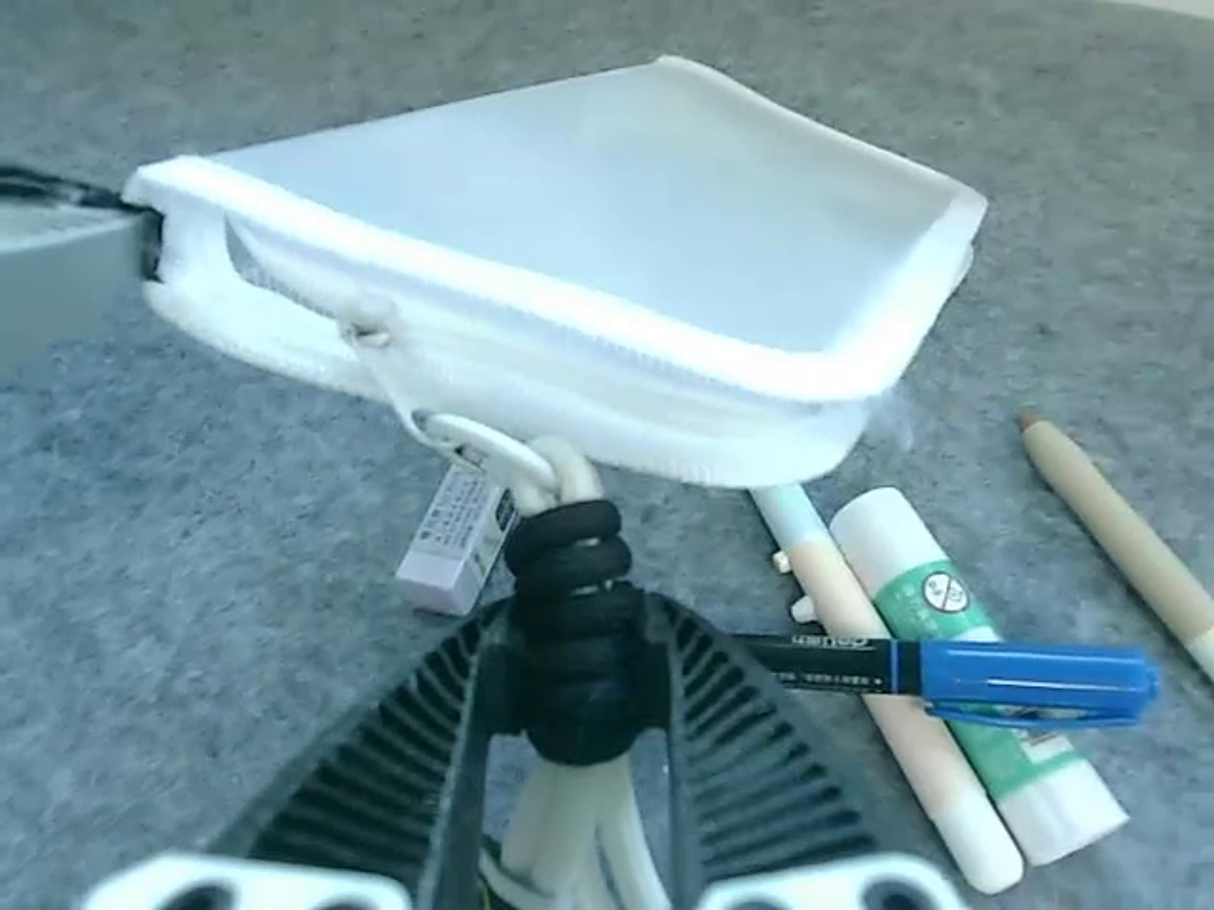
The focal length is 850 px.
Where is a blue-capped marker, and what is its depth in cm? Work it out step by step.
Location: (949, 672)
Endpoints: (944, 715), (947, 641)
Size in the image = sqrt((947 - 944)**2 + (715 - 641)**2) = 74 px
True size ~ 1.4 cm
Depth = focal length * true size / size in the image = 850 * 1.4 / 74 = 16.1 cm
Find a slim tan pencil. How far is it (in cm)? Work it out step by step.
Location: (1120, 541)
Endpoints: (1108, 556), (1147, 523)
Size in the image = sqrt((1147 - 1108)**2 + (556 - 523)**2) = 51 px
True size ~ 1.2 cm
Depth = focal length * true size / size in the image = 850 * 1.2 / 51 = 20.0 cm
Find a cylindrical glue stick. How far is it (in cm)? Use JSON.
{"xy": [920, 579], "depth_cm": 18.5}
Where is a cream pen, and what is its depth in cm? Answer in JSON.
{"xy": [816, 562], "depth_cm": 19.7}
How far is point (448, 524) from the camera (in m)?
0.203
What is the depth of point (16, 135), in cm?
35.6
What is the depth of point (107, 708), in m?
0.197
